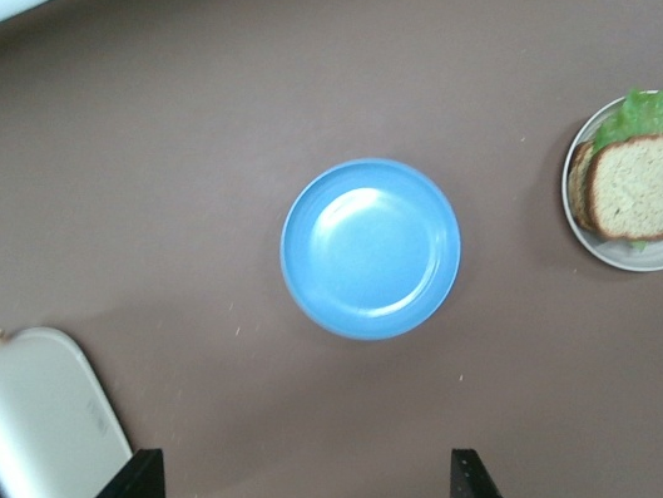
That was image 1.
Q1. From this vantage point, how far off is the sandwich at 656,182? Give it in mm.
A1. ~500 millimetres

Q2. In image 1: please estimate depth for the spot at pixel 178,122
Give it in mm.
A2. ~555 millimetres

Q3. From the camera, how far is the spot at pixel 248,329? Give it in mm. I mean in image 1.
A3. ~565 millimetres

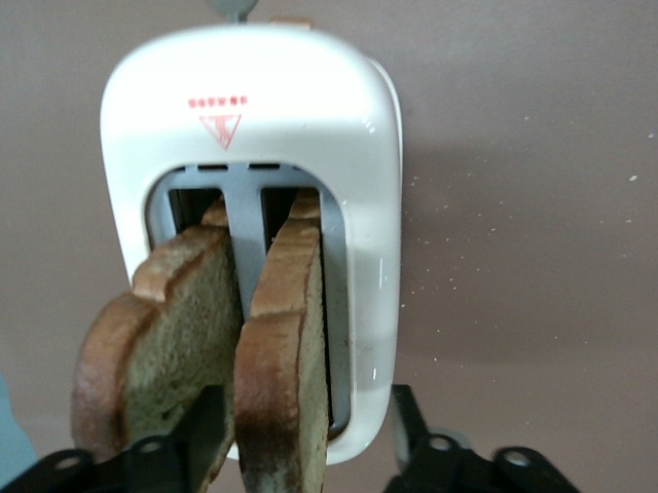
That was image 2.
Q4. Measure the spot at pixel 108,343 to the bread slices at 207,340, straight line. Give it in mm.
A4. ~50 millimetres

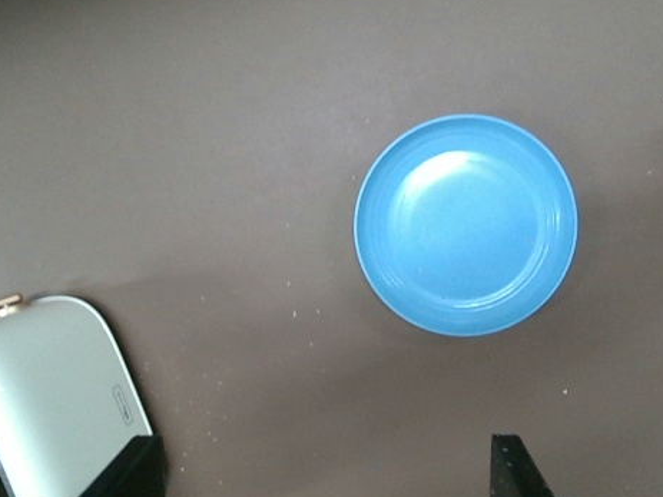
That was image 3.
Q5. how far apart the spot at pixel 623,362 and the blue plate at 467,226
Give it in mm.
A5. ~199 millimetres

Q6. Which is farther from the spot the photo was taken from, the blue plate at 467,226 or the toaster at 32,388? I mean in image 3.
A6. The blue plate

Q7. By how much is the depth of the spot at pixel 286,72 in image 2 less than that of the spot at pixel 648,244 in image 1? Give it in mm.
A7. 413 millimetres

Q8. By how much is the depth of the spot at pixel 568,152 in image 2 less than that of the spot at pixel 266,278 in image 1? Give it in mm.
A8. 273 millimetres

